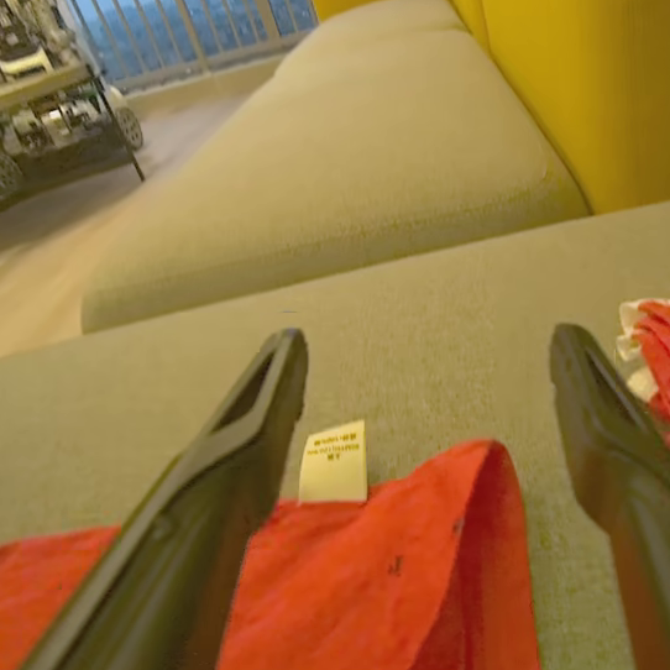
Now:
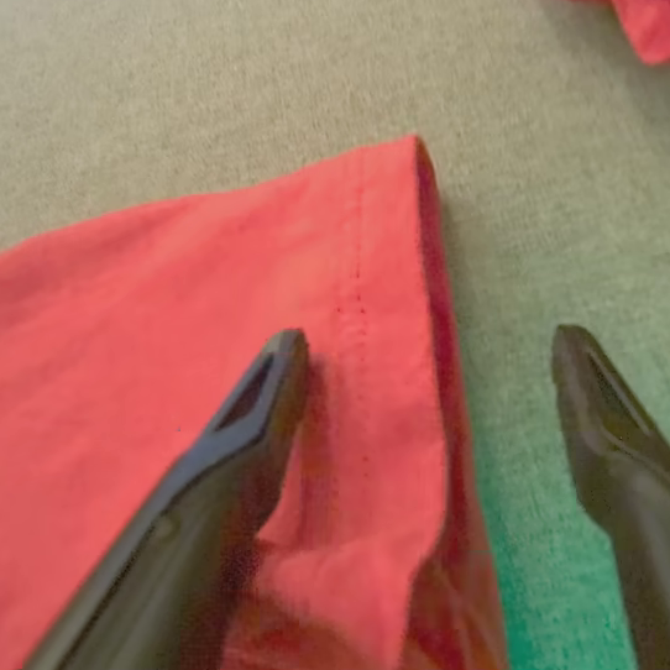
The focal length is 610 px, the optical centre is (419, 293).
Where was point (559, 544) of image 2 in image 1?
out of view
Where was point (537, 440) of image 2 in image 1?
out of view
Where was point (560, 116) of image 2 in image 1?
out of view
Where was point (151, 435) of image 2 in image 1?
out of view
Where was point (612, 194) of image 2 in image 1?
out of view
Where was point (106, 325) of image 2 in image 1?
out of view
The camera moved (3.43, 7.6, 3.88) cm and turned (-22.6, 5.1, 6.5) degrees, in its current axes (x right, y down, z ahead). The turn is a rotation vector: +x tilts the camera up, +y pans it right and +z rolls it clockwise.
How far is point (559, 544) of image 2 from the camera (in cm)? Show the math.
Same point in image 1: out of view, so can't triangulate
Depth by eye ~ 10.9 cm
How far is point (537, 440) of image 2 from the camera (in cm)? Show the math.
Same point in image 1: out of view, so can't triangulate
Depth by eye ~ 11.9 cm
